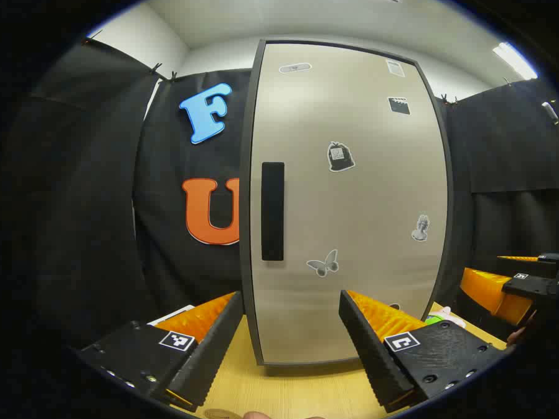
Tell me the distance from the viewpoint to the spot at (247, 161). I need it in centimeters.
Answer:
Its depth is about 28.3 cm.
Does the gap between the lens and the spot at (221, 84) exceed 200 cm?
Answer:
no
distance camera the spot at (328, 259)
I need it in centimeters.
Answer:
28.0 cm.
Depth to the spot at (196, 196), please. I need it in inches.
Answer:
The camera is 29.7 in from the spot at (196, 196).
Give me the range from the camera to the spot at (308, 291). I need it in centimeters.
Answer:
The spot at (308, 291) sits about 28.4 cm away.
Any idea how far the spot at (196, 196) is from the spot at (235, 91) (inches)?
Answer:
~22.7 in
